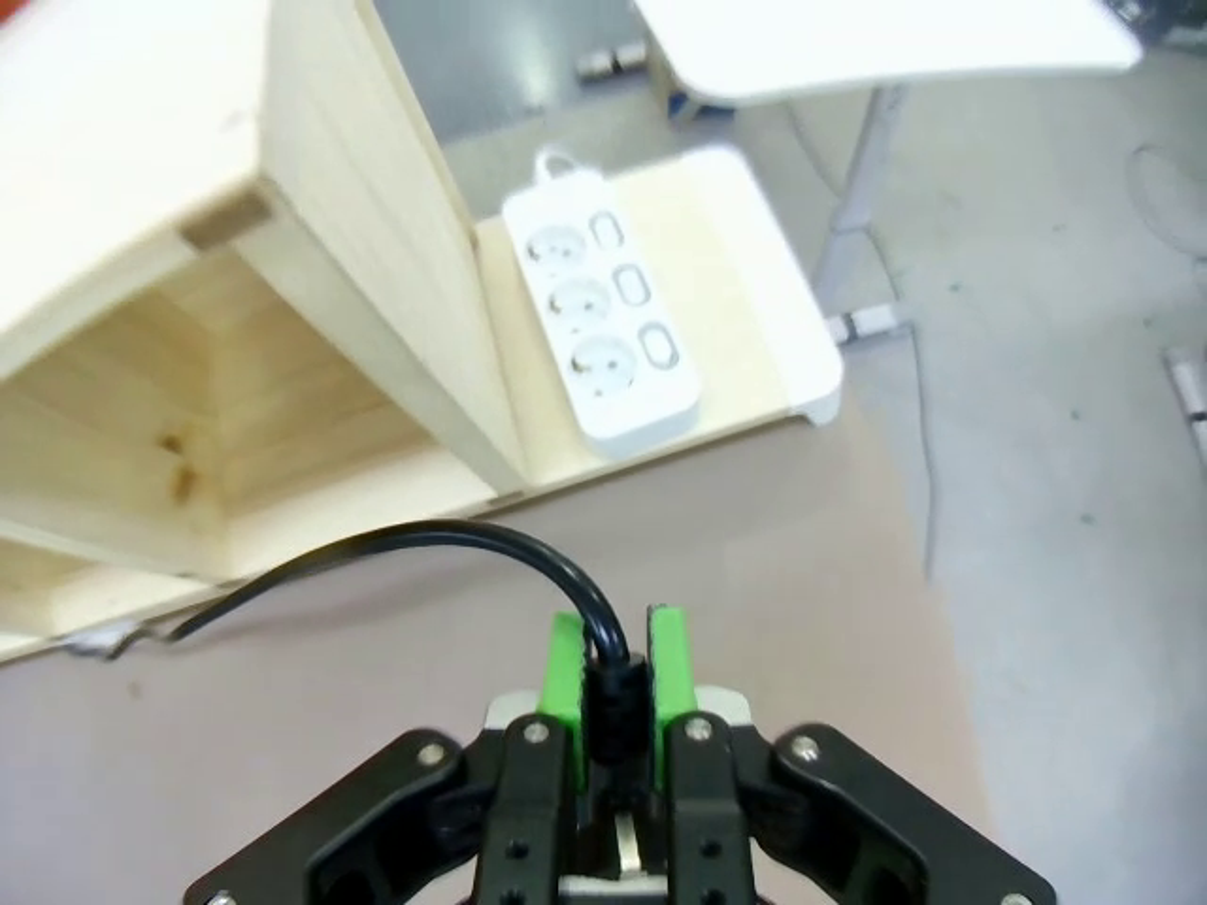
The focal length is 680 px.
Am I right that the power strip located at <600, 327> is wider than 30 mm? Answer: Yes.
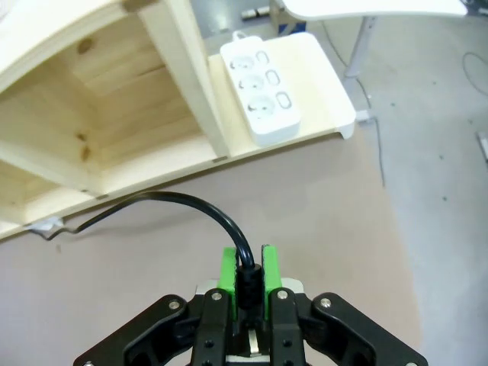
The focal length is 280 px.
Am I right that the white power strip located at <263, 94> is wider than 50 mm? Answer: Yes.
